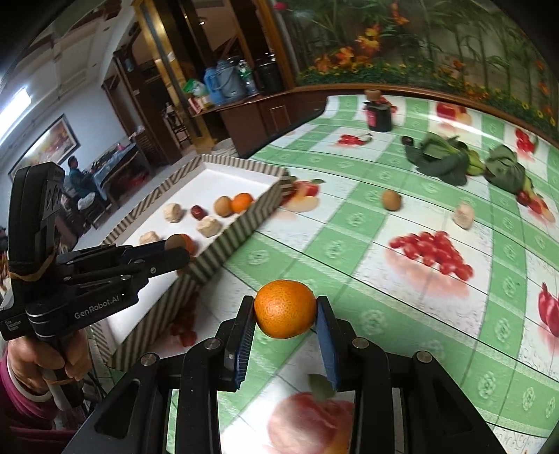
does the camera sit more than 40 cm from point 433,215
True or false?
false

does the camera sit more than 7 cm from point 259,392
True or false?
true

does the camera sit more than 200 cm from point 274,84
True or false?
false

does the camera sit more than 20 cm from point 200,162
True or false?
true

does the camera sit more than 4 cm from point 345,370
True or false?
true

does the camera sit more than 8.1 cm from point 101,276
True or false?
true

